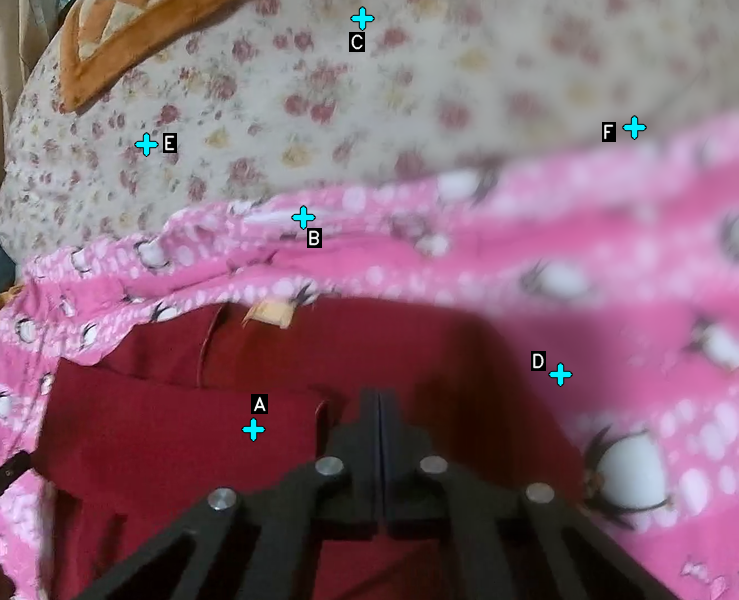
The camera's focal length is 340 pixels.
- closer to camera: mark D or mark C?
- Mark D.
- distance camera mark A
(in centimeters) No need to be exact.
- 15 centimeters.
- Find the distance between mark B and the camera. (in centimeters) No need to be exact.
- 27 centimeters.
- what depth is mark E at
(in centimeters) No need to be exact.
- 31 centimeters.
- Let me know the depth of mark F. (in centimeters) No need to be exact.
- 20 centimeters.
